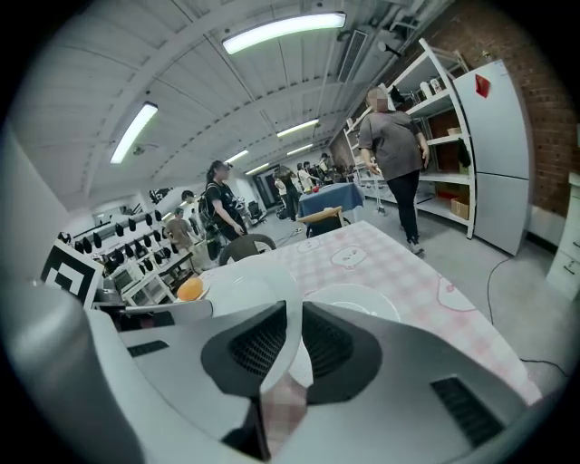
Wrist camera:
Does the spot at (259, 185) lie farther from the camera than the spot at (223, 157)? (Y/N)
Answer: Y
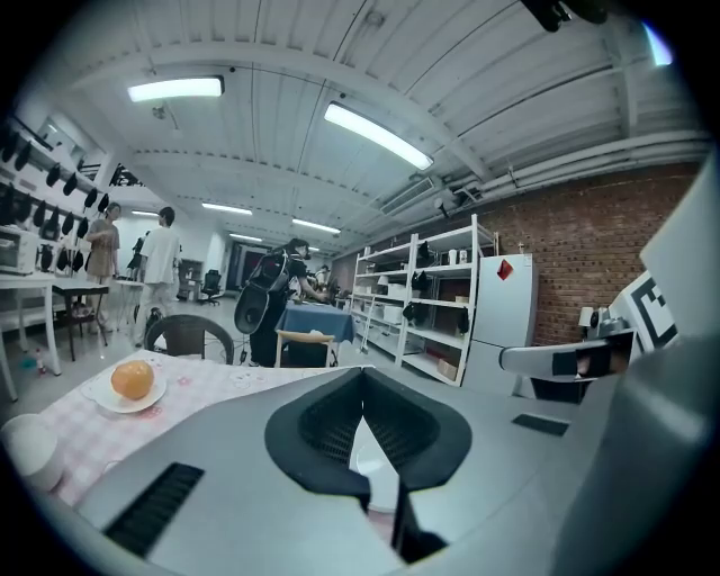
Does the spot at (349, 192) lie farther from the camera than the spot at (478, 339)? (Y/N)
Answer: Y
